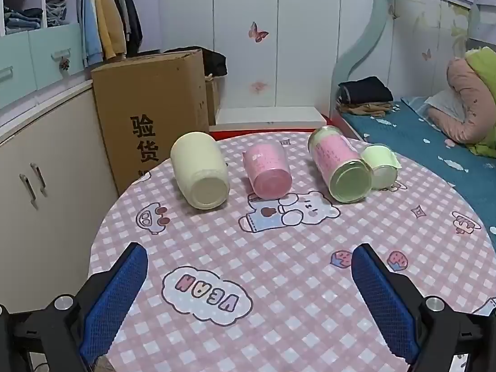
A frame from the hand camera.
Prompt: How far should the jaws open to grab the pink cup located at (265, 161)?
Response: roughly 58 mm

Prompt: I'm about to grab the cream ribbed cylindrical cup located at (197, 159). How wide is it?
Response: roughly 69 mm

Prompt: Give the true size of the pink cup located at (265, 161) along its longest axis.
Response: roughly 83 mm

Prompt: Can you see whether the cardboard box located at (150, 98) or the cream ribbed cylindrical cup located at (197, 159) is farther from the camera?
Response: the cardboard box

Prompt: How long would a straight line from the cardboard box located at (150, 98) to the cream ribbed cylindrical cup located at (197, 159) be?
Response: roughly 802 mm

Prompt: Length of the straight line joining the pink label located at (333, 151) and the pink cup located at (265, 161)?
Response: roughly 99 mm

